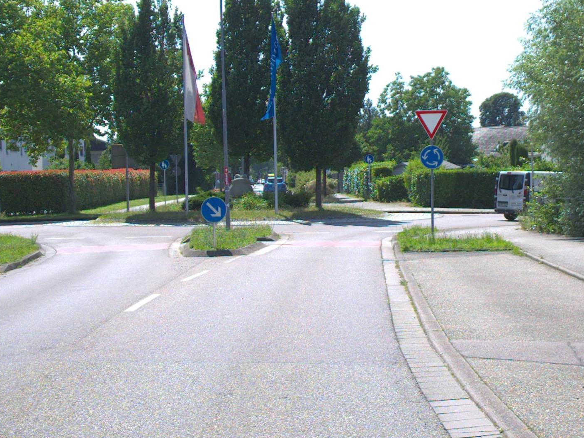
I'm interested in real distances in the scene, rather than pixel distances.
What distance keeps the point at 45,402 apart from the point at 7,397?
436 mm

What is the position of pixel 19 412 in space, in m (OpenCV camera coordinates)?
(-1.84, 1.29, 9.59)

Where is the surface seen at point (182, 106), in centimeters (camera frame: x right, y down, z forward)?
(-447, -457, 5822)

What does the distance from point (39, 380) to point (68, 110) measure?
2249 inches

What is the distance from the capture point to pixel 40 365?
12.2 meters

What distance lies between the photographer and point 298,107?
57.9 metres

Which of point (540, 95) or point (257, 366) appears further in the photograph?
point (540, 95)

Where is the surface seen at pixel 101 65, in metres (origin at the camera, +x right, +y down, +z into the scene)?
(-9.69, -7.79, 72.38)

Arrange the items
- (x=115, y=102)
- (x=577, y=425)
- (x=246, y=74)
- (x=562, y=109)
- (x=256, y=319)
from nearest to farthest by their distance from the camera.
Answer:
(x=577, y=425), (x=256, y=319), (x=562, y=109), (x=246, y=74), (x=115, y=102)

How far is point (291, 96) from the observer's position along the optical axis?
57.9 m

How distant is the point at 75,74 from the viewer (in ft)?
238

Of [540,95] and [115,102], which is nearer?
[540,95]

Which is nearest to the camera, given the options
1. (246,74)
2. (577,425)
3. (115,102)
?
(577,425)

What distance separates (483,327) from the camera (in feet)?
50.4

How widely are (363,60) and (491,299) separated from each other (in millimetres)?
39150

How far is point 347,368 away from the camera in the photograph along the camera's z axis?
12000 millimetres

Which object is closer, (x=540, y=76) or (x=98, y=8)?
(x=540, y=76)

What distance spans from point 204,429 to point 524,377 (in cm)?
338

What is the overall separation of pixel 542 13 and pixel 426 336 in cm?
2257

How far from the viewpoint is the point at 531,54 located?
39.8 metres

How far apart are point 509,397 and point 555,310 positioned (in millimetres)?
7028

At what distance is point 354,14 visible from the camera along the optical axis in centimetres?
5700

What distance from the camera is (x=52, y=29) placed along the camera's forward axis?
67.3 meters
